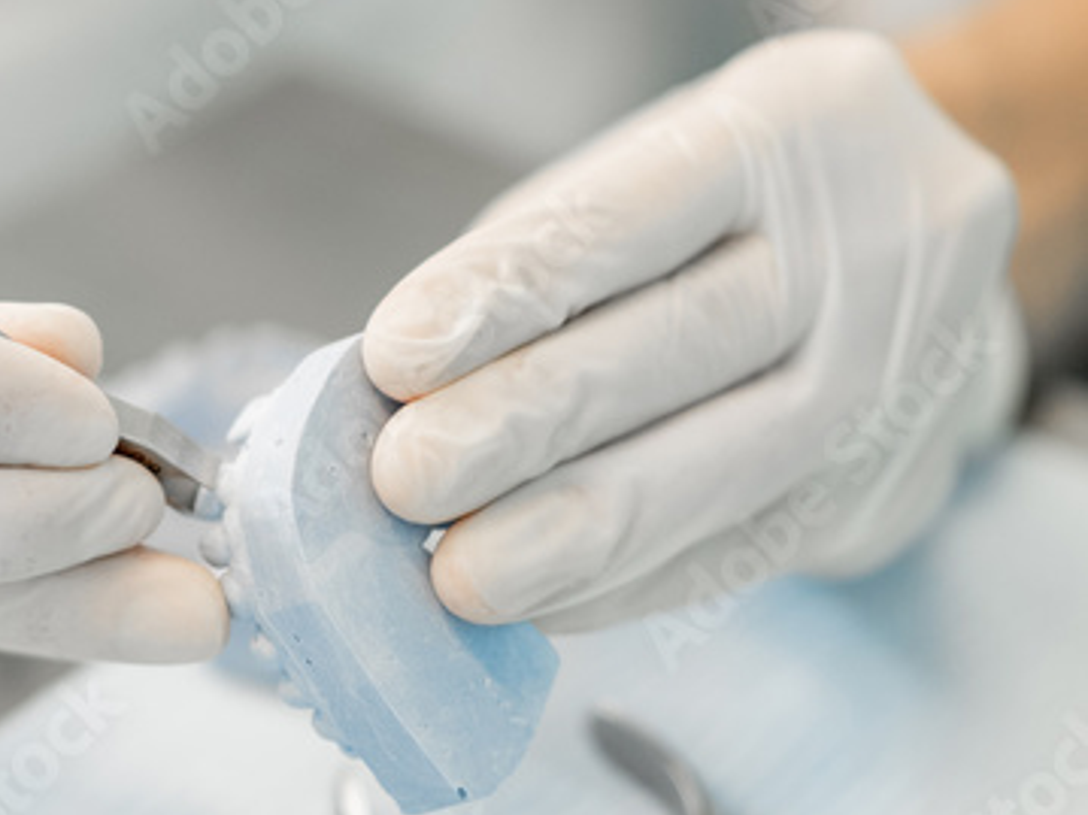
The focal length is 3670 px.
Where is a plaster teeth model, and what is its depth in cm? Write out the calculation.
Position in the image: (362, 598)
Edge pixels: (253, 404), (477, 798)
Size in the image = √((477 - 253)² + (798 - 404)²) = 453 px
Actual size ≈ 6.0 cm
Distance from the camera = focal length × actual size / size in the image = 3670 × 6.0 / 453 = 48.6 cm
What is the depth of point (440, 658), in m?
0.49
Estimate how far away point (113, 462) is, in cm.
50.9
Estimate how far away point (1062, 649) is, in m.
0.56
